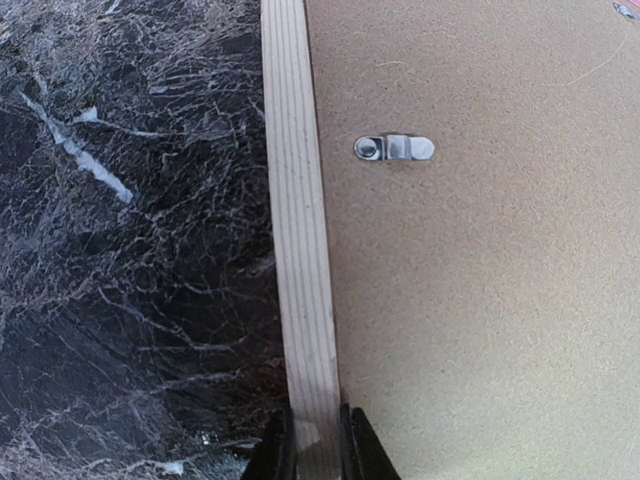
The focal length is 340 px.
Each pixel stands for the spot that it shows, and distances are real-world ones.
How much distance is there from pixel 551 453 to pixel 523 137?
0.431 ft

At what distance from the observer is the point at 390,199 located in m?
0.103

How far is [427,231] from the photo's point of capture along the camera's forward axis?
4.05 inches

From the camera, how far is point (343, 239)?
103mm

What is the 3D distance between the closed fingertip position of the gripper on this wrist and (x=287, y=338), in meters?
0.028

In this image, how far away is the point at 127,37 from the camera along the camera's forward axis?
110 mm

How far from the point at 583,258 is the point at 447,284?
6.2 centimetres

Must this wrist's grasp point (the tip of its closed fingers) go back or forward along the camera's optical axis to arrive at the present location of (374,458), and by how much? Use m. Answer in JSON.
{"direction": "back", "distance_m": 0.027}

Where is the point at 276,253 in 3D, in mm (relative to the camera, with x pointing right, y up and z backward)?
(-10, -3, -96)

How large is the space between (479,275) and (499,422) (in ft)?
0.189

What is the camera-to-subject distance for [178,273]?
10.8 centimetres

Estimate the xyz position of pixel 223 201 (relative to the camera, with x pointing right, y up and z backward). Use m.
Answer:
(-0.029, 0.013, -0.110)

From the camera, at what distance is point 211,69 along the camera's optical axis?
112 millimetres

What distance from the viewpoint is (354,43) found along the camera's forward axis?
10.7 centimetres

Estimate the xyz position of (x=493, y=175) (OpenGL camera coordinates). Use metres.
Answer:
(0.062, 0.022, -0.104)

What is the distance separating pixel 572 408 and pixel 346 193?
129 mm

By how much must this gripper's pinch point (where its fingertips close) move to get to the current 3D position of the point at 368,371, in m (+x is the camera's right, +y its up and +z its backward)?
(0.015, 0.013, -0.009)

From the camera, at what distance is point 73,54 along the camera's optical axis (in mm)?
108

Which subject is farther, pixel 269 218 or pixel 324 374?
pixel 269 218

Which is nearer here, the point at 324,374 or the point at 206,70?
the point at 324,374

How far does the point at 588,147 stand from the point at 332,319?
0.124 metres

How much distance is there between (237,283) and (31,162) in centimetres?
10.2

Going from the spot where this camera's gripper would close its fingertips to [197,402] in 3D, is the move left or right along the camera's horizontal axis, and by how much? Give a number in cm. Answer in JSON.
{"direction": "left", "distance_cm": 4.2}

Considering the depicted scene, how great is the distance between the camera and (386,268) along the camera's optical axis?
103mm
